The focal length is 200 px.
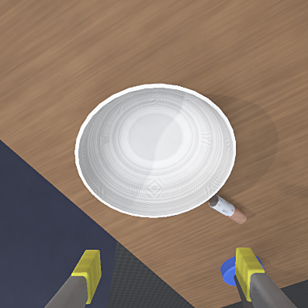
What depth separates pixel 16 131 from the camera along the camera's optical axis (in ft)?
0.823

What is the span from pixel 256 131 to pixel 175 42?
15.6 cm

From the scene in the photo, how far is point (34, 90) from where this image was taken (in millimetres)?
224

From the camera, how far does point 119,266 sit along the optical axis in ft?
6.422

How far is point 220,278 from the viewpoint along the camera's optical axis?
0.469 m

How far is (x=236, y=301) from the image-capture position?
53.9 cm

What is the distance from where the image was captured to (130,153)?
0.266 meters

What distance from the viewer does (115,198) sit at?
0.825ft

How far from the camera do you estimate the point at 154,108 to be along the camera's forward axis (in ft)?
0.762

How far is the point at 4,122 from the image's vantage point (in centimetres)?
24.4

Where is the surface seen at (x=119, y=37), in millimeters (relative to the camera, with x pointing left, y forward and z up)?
(33, 196, 118)

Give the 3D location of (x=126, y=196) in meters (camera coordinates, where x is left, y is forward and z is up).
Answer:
(0.034, 0.261, -0.053)

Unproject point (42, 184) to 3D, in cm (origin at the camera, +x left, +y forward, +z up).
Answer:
(38.5, 72.8, -10.2)
